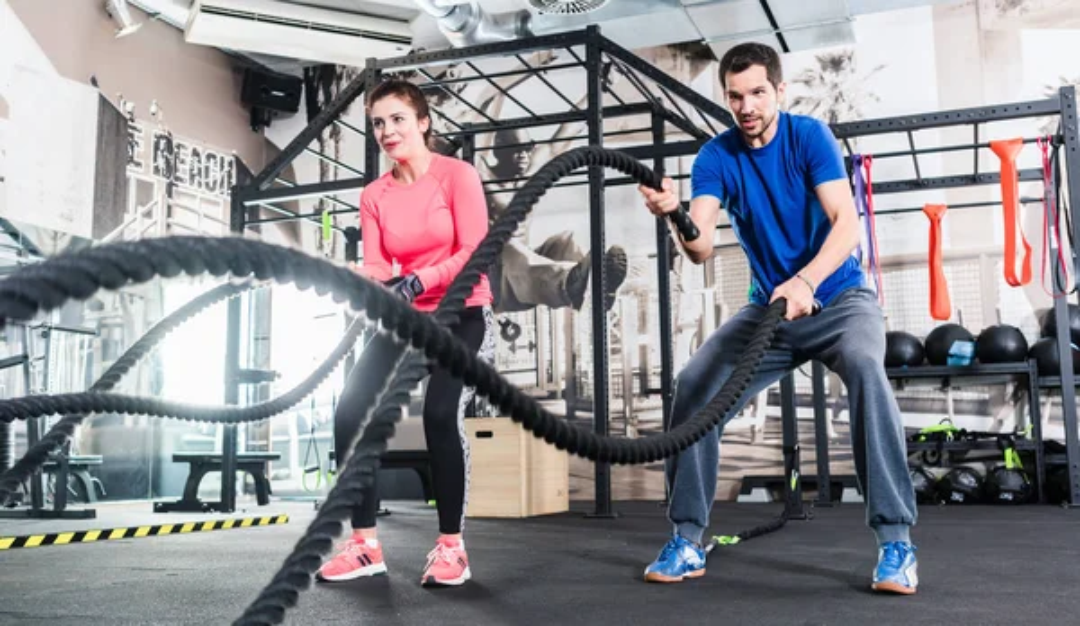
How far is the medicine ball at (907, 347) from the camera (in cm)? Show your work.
Endpoints: (885, 355), (925, 355)
True span ≈ 26.1 cm
Span in the image = 925 − 885 = 40 px
Focal length ≈ 940 px
Depth = focal length × true span / span in the image = 940 × 26.1 / 40 = 613.4 cm
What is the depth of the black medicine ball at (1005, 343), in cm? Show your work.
Endpoints: (975, 343), (1028, 343)
True span ≈ 32.9 cm
Span in the image = 1028 − 975 = 53 px
Depth = focal length × true span / span in the image = 940 × 32.9 / 53 = 583.5 cm
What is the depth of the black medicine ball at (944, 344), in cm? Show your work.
Endpoints: (927, 361), (967, 329)
True span ≈ 32.5 cm
Span in the image = √((967 − 927)² + (361 − 329)²) = 51 px
Depth = focal length × true span / span in the image = 940 × 32.5 / 51 = 599.0 cm
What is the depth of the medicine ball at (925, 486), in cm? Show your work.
Endpoints: (920, 465), (927, 503)
True span ≈ 23.8 cm
Span in the image = √((927 − 920)² + (503 − 465)²) = 39 px
Depth = focal length × true span / span in the image = 940 × 23.8 / 39 = 573.6 cm
